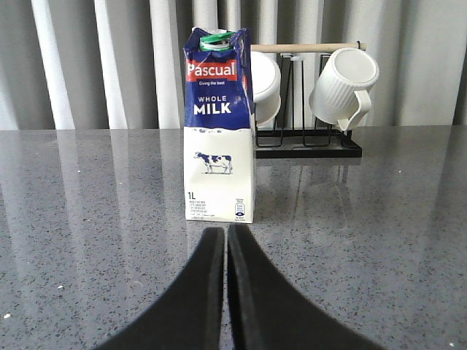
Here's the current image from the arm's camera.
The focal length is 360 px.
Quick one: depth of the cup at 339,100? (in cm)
Around 53 centimeters.
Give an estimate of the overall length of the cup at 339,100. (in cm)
Estimated 12 centimeters.
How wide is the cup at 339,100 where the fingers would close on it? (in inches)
Approximately 3 inches.
